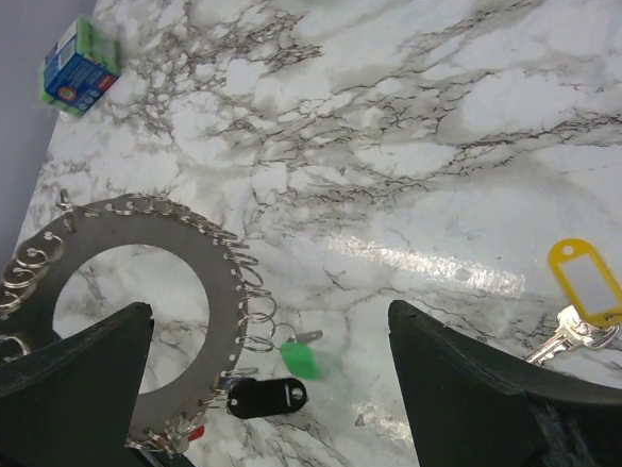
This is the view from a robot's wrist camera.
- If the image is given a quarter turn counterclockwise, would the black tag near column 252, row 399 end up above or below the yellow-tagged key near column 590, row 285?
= below
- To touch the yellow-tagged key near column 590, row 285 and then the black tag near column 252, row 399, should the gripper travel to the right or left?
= left
